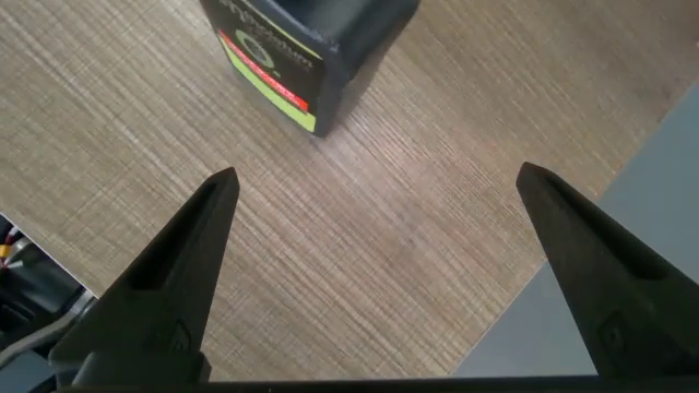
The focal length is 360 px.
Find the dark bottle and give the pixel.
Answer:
[306,49]

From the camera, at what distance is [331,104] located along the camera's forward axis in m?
0.14

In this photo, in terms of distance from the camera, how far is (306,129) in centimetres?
17.7

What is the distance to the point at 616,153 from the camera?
0.21m

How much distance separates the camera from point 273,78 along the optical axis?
143mm

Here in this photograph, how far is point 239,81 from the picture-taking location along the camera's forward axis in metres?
0.17

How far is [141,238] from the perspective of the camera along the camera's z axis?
16.6 centimetres

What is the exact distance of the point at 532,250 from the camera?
0.663ft
